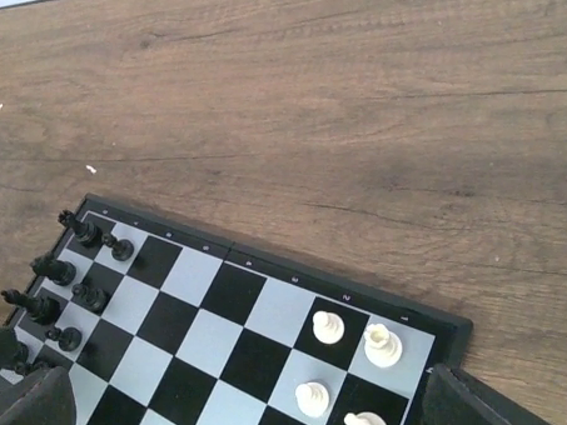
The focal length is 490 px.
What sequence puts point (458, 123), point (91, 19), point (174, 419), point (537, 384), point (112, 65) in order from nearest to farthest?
point (537, 384) → point (174, 419) → point (458, 123) → point (112, 65) → point (91, 19)

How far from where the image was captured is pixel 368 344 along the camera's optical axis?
0.794ft

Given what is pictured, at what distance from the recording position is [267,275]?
0.29 meters

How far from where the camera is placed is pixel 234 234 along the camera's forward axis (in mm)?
327

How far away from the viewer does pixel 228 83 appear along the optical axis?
0.40m

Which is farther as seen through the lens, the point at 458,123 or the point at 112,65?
the point at 112,65

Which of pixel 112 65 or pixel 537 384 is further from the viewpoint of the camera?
pixel 112 65

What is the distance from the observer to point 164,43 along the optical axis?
458 millimetres

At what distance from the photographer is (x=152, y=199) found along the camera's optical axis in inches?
14.38

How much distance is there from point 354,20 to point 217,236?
0.688ft

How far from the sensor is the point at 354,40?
1.252 feet

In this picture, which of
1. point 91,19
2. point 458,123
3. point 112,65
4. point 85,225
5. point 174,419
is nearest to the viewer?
point 174,419

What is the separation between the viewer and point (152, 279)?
309 millimetres

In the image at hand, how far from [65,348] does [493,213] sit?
270mm

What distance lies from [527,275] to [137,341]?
0.727 feet

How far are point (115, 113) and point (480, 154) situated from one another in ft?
0.99

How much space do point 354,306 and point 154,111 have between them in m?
0.25

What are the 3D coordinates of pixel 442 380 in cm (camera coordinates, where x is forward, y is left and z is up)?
(9.0, -2.9, -3.0)

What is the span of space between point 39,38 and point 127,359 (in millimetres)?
428

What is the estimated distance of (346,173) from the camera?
0.33 meters

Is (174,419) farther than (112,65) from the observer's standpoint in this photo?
No

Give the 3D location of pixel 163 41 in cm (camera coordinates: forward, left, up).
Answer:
(46.0, 11.5, 16.3)

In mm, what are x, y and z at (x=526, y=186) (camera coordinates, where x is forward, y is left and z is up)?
(284, -135, 14)
